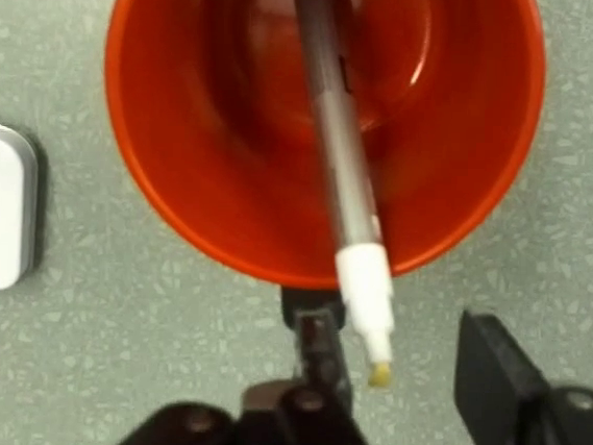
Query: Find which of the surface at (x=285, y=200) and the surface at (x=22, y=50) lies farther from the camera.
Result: The surface at (x=22, y=50).
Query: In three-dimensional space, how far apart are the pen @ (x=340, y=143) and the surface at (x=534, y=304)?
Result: 12.5 centimeters.
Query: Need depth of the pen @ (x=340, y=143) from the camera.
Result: 17.5 centimeters.
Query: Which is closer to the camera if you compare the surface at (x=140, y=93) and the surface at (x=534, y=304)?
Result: The surface at (x=140, y=93).
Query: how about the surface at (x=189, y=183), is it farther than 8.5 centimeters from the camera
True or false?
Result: True.
